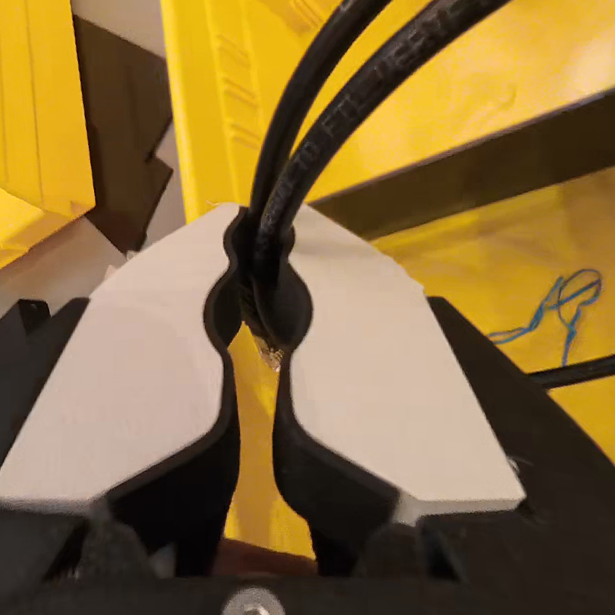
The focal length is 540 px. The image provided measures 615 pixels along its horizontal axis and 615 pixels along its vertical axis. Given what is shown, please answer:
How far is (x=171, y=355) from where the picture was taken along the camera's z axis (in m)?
0.082

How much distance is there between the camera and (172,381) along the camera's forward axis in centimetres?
7.8

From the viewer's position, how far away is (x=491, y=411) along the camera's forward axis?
3.08 inches

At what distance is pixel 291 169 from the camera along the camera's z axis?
0.097 m

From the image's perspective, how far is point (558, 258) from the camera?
0.230m

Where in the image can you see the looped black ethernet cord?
(415, 25)

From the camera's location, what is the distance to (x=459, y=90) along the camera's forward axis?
9.83 inches

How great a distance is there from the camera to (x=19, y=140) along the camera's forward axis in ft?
1.104

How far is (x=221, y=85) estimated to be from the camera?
22.6 cm
